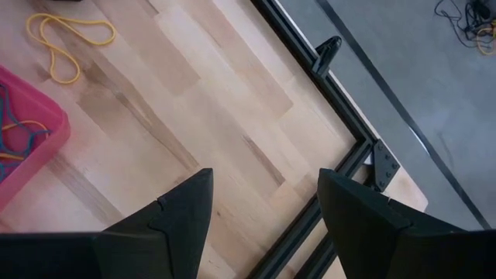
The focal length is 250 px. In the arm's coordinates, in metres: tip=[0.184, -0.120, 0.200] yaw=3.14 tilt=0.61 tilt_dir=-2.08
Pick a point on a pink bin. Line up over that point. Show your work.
Pink bin: at (33, 107)
Spot straight below the gripper: (199, 181)
Offset right in the image: about -0.175 m
Offset up in the image: about 0.076 m
Image right, in the arm's axes = (cos(yaw), sin(yaw)) = (cos(3.14), sin(3.14)) = (-1.000, 0.002)
Image up, in the arm's axes = (-sin(yaw), cos(yaw)) = (-0.002, -1.000)
Move = offset right * image right + offset up * image up = -0.175 * (-1.000, 0.002) + 0.076 * (-0.002, -1.000) = (0.175, -0.076) m
Target = tip + move = (0.184, -0.120) + (0.175, -0.076) = (0.359, -0.196) m
Length of the move = sqrt(0.175^2 + (-0.076)^2) = 0.191 m
Lined up already (within 0.02 m)? 0.191 >= 0.02, so no
